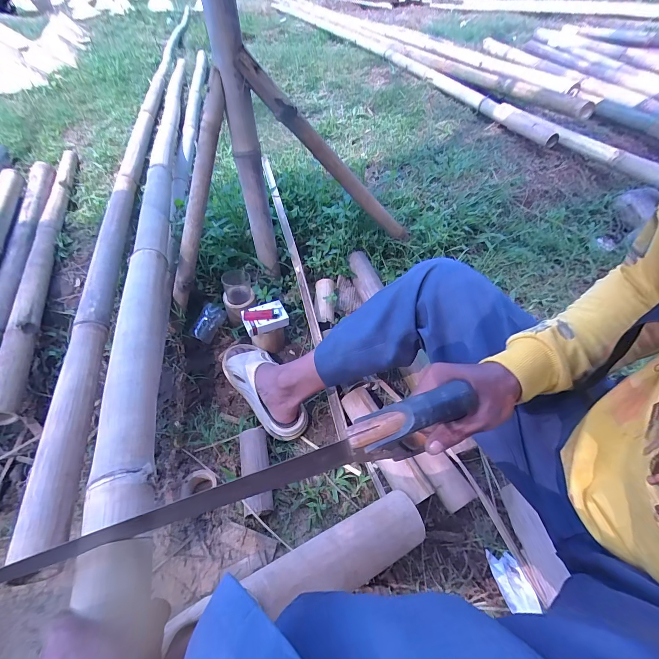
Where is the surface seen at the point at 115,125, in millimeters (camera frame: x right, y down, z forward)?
(-977, -932, 1441)

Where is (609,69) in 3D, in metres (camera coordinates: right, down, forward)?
(1.367, -1.271, 1.537)

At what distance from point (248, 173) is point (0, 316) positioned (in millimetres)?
692

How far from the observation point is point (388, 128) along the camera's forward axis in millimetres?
1411

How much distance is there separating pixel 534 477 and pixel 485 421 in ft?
0.53

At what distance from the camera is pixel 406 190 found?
111.6 centimetres

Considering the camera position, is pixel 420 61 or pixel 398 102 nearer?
pixel 398 102

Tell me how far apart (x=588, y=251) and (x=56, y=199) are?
175.2 cm

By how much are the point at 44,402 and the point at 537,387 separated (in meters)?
0.92

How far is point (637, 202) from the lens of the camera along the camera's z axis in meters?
1.12

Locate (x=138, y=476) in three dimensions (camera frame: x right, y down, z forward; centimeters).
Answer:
(-21.3, 16.4, 35.1)

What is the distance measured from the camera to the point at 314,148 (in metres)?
0.66

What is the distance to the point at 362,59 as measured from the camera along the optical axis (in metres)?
1.95

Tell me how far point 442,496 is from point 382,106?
1686 mm

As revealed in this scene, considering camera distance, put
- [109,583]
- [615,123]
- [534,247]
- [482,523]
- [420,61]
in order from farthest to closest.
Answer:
[420,61] > [615,123] > [534,247] > [482,523] > [109,583]

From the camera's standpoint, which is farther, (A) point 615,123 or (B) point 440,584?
(A) point 615,123

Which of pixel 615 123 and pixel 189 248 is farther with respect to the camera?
pixel 615 123

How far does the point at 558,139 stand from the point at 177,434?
1.64 m

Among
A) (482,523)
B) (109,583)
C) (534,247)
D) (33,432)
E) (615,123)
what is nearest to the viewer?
(109,583)

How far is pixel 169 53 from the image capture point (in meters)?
2.10

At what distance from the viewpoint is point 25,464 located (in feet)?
2.04

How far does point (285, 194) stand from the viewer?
100.9 centimetres

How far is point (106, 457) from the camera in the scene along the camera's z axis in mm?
352
